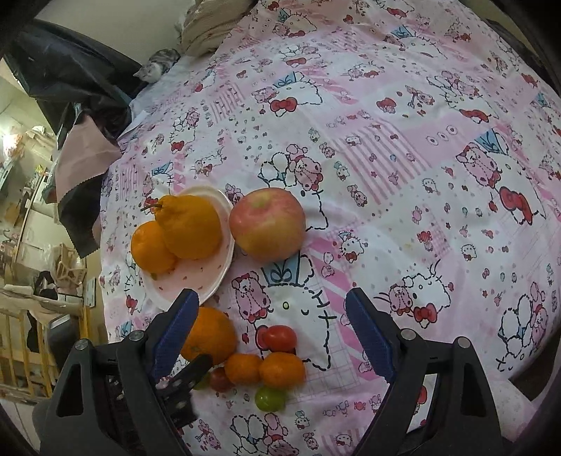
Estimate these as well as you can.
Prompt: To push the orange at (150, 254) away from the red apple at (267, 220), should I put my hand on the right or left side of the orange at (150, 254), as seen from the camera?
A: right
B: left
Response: A

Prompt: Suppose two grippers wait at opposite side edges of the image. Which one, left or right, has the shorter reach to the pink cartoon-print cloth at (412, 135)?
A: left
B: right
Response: B

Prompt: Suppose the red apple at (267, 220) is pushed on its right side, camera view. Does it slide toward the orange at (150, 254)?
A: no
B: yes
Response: B

